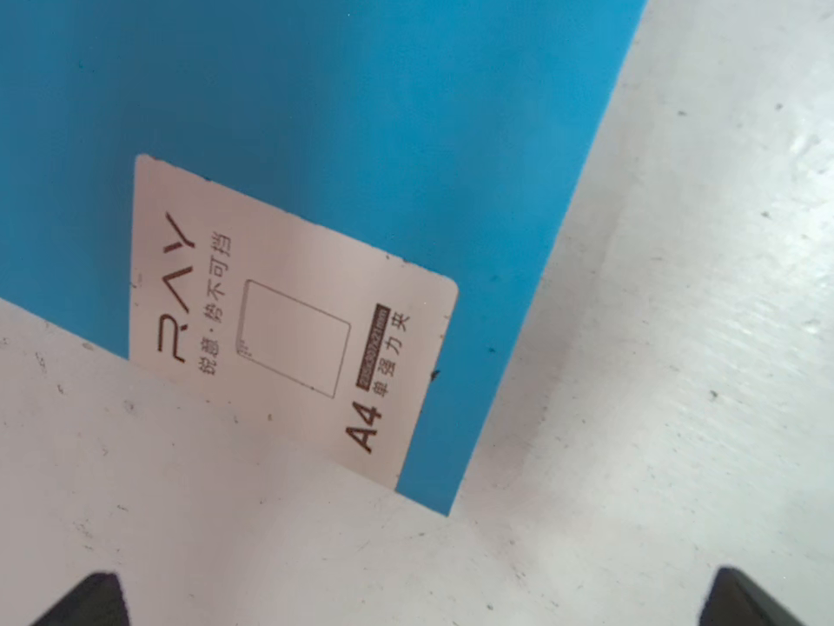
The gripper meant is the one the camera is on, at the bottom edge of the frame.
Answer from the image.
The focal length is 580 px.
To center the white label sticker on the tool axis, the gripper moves 1 inch to the left and 1 inch up.
